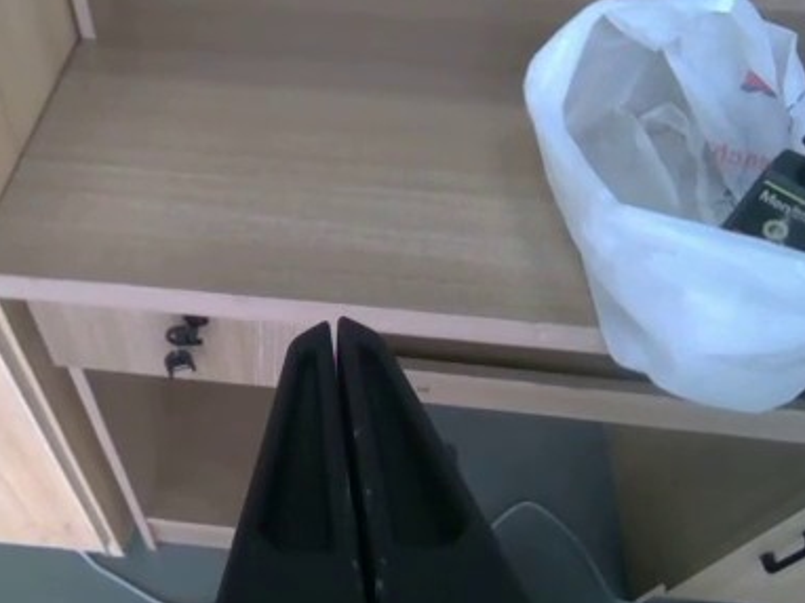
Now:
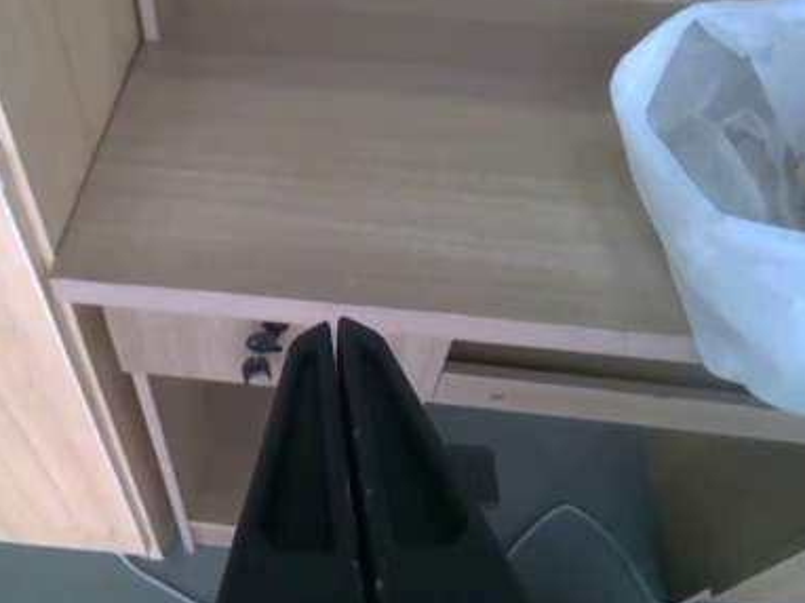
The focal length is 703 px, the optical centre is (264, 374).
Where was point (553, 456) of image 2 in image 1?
[515, 453]
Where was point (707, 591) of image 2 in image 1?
[661, 586]
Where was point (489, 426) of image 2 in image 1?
[453, 424]
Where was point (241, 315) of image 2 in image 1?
[160, 308]
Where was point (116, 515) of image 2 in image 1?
[69, 511]
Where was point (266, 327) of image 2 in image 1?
[186, 320]
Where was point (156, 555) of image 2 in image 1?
[117, 552]
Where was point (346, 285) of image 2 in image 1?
[262, 278]
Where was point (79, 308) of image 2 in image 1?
[4, 303]
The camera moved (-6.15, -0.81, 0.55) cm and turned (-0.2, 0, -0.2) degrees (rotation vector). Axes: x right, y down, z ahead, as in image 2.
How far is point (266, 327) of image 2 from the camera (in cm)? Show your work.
In image 1: (186, 320)
Lens distortion: small
Corrected for the turn = (186, 320) rotated by (0.2, 0, 0.2) degrees = (186, 317)
Disparity in x = 186 − 266 = -80 px
Pixels from centre = 186 − 264 = -78 px
Depth = (focal length × move right − pixels from centre × move ahead) / disparity = (703 × (-6.15) − (-78) × 0.55) / (-80) = (-4323.45 − (-42.9)) / (-80) = -4280.55 / (-80) = 53.5 cm
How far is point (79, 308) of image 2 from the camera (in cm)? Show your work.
In image 1: (4, 303)
Lens distortion: small
Corrected for the turn = (4, 303) rotated by (0.2, 0, 0.2) degrees = (4, 300)
Disparity in x = 4 − 79 = -75 px
Pixels from centre = 4 − 264 = -260 px
Depth = (focal length × move right − pixels from centre × move ahead) / disparity = (703 × (-6.15) − (-260) × 0.55) / (-75) = (-4323.45 − (-143)) / (-75) = -4180.45 / (-75) = 55.7 cm
